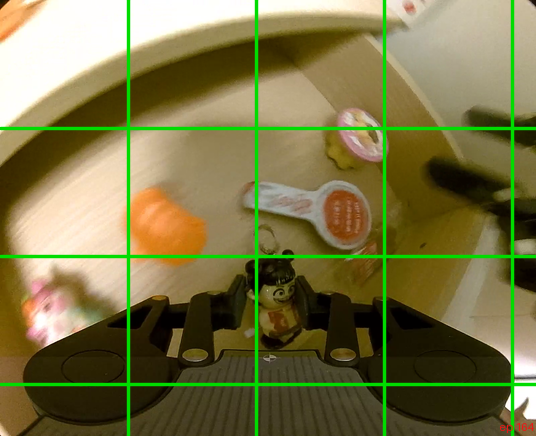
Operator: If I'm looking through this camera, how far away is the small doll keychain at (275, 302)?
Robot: 127 mm
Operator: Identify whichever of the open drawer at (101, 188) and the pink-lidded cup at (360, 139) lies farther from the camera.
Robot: The pink-lidded cup
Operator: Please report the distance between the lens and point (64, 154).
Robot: 155 mm
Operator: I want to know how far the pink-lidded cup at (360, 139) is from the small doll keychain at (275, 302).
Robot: 149 mm
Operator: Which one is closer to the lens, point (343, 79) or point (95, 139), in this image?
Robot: Point (95, 139)
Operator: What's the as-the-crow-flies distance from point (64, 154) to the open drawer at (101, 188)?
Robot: 53 mm
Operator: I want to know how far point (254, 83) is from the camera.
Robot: 227 mm
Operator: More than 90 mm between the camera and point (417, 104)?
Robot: Yes
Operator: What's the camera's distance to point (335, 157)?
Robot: 222 mm
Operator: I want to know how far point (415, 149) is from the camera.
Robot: 210 mm
